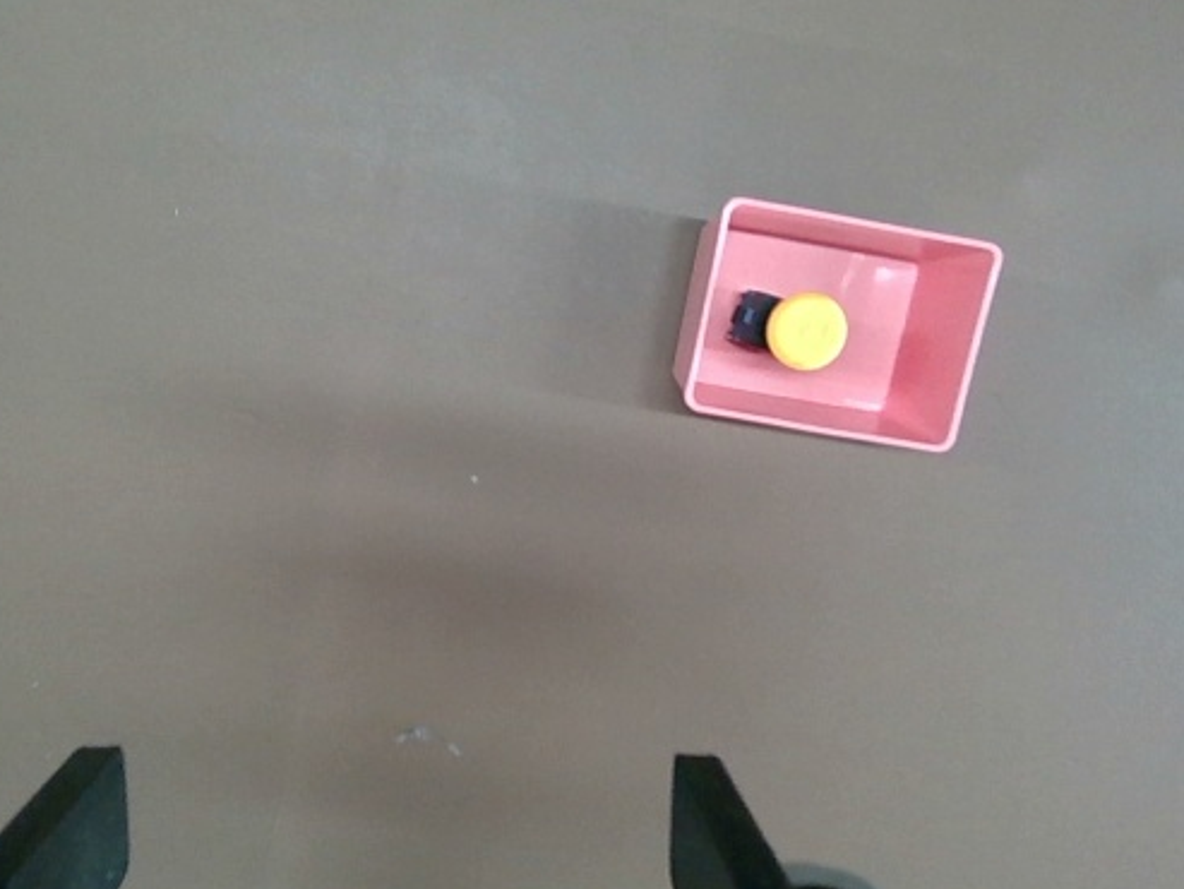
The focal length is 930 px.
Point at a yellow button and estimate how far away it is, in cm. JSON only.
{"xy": [808, 325], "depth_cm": 45.6}
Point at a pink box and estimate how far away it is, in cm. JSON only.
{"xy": [913, 289], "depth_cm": 53.2}
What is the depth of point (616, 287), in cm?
53.6
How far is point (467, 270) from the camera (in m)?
0.53
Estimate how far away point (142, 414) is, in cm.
54.9
